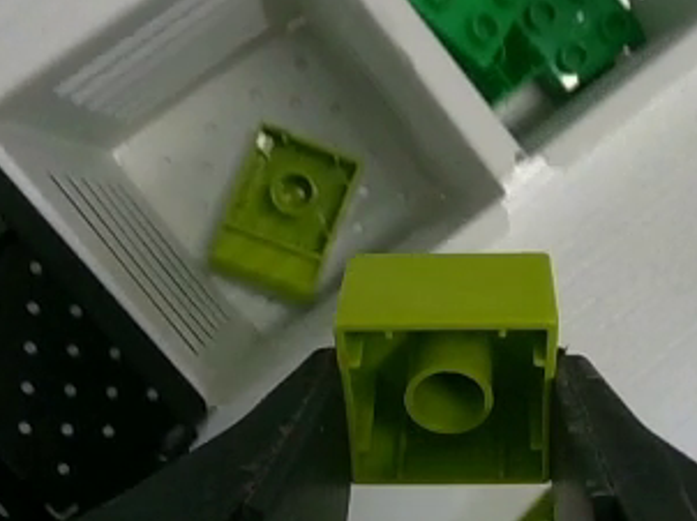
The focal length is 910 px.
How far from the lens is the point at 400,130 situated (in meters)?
0.286

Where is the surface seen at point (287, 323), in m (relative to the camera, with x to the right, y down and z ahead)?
(-0.018, 0.019, 0.285)

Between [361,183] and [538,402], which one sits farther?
[361,183]

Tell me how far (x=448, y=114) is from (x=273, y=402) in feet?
0.284

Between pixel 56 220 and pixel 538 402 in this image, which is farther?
pixel 56 220

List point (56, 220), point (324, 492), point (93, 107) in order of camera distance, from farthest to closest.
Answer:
point (93, 107) > point (56, 220) > point (324, 492)

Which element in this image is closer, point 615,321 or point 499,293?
point 499,293

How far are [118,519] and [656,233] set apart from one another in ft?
0.807

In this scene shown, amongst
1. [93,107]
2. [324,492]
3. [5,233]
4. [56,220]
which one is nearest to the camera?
[324,492]

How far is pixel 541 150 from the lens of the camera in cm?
18.7

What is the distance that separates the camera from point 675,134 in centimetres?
29.4

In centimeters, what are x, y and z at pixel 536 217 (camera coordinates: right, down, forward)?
(6.2, -1.4, 29.4)

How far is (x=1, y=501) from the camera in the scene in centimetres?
27.8

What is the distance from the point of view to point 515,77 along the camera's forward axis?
26.8 centimetres

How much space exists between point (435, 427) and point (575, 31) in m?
0.173

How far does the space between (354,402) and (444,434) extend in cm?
1.6

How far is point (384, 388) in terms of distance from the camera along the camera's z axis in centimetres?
14.2

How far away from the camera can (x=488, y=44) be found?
0.249 metres

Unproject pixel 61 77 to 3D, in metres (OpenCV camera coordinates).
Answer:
(-0.058, -0.037, 0.195)

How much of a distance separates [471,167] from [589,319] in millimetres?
117

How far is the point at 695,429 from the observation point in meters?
0.298

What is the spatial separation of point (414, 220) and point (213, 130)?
0.221ft

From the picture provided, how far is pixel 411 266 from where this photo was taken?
144 mm
